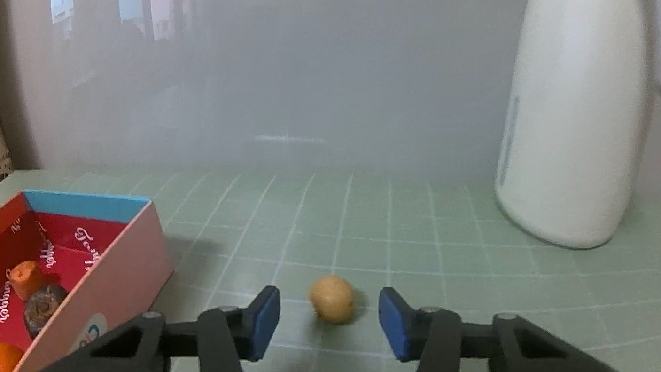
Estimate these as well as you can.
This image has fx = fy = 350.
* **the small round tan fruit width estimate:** 3 centimetres
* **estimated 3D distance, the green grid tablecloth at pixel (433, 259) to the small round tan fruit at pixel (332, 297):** 9 centimetres
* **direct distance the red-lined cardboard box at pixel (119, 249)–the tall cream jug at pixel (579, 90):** 30 centimetres
